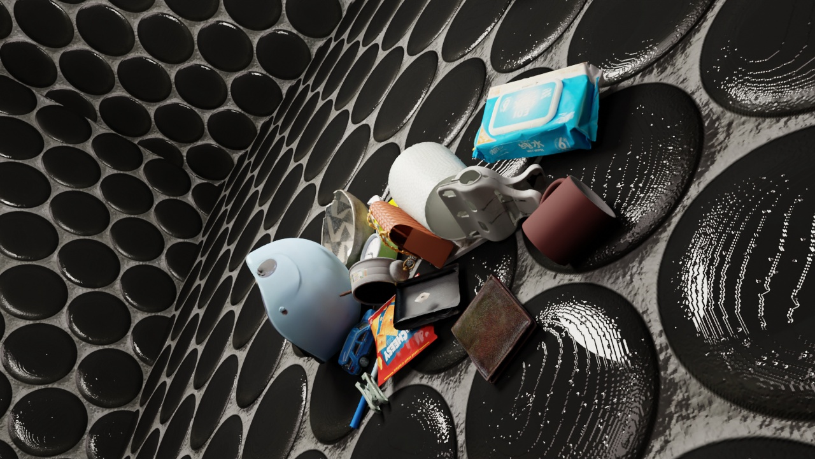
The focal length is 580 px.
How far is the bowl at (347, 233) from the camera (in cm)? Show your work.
Edges: (360, 199), (331, 251)
True size: about 12.4 cm
Size in pixels = sqrt((360 - 331)^2 + (251 - 199)^2) = 60 px
Depth = focal length * true size / size in pixels = 580 * 12.4 / 60 = 119.9 cm
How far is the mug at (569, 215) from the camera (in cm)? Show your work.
Edges: (537, 249), (594, 192)
True size: about 9.9 cm
Size in pixels = sqrt((594 - 537)^2 + (249 - 192)^2) = 81 px
Depth = focal length * true size / size in pixels = 580 * 9.9 / 81 = 70.9 cm
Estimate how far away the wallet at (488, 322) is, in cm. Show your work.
Edges: (515, 296), (469, 357)
True size: about 10.0 cm
Size in pixels = sqrt((515 - 469)^2 + (357 - 296)^2) = 76 px
Depth = focal length * true size / size in pixels = 580 * 10.0 / 76 = 76.3 cm
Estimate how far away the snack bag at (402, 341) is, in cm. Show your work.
Edges: (377, 381), (435, 332)
True size: about 12.2 cm
Size in pixels = sqrt((435 - 377)^2 + (381 - 332)^2) = 76 px
Depth = focal length * true size / size in pixels = 580 * 12.2 / 76 = 93.1 cm
